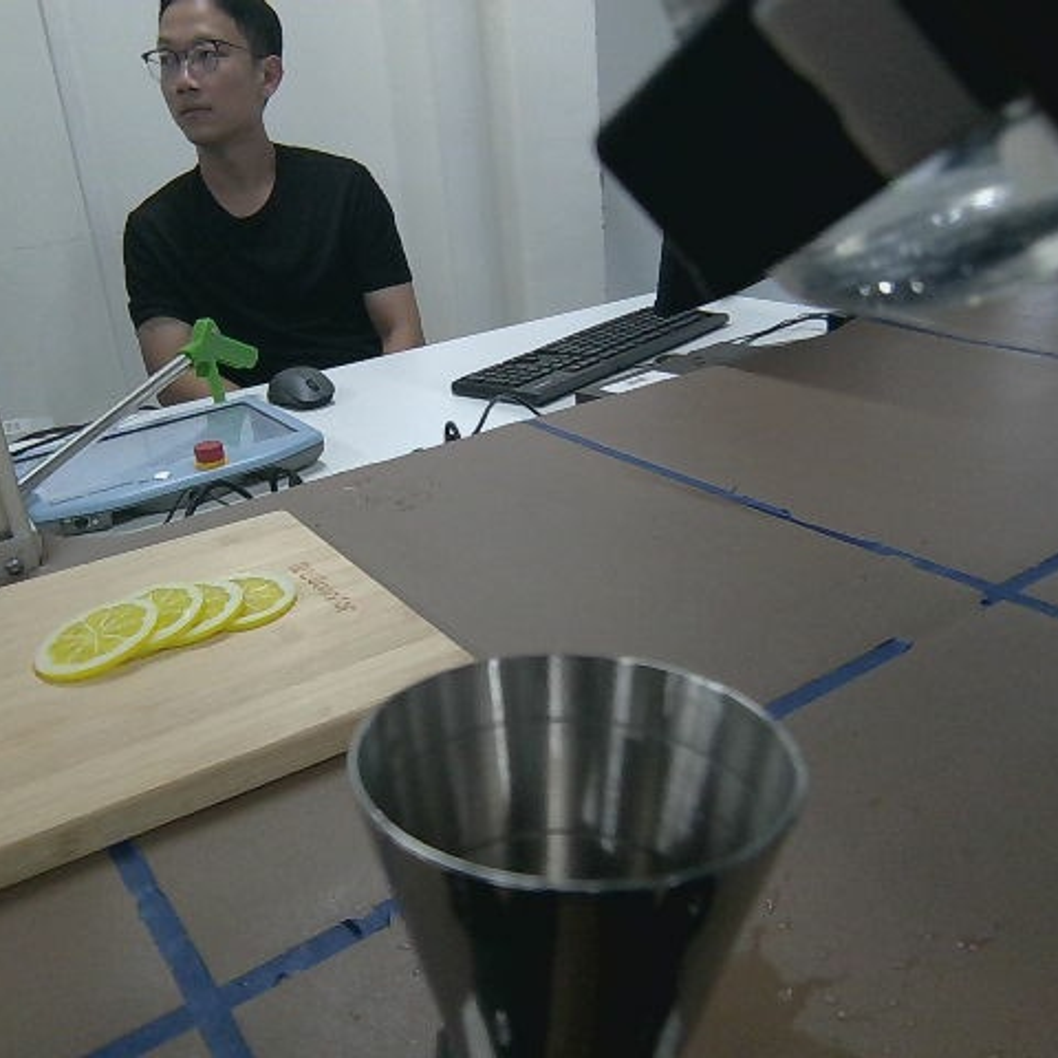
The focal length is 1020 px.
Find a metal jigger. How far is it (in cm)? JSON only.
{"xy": [580, 816], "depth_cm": 13.7}
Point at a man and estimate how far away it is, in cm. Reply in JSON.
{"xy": [272, 241], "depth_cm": 170.3}
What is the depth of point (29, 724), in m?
0.426
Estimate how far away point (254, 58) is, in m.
1.601
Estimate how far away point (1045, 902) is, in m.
0.312
